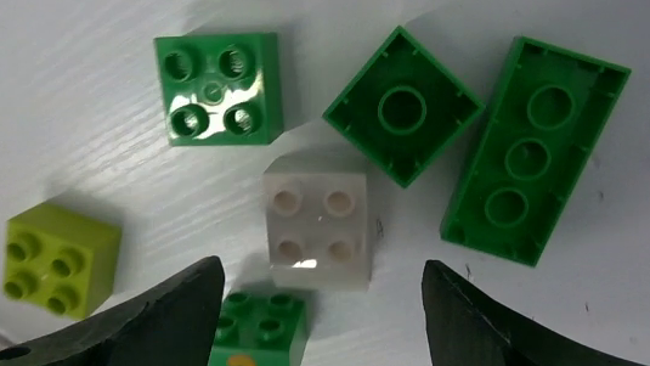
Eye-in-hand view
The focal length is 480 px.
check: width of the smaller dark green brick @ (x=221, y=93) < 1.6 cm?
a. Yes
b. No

b. No

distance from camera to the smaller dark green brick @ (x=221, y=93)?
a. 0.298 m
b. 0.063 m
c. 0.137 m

c. 0.137 m

